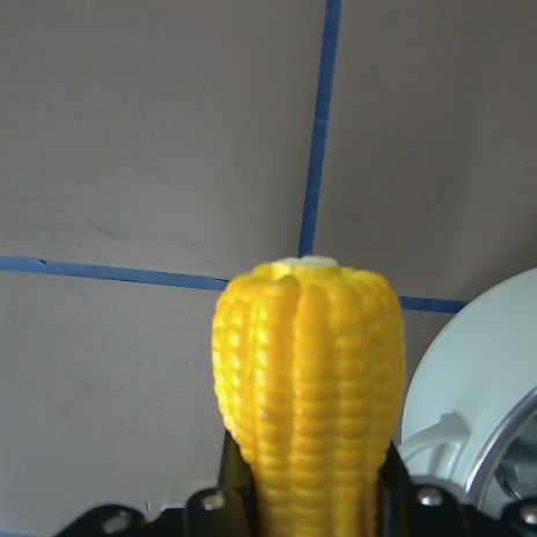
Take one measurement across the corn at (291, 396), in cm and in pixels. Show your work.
Actual size ~ 4.8 cm
Edge pixels: (216, 396), (402, 396)
Size in the image = 402 - 216 = 186 px
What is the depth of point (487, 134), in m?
0.362
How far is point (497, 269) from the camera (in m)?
0.382
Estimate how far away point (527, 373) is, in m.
0.271
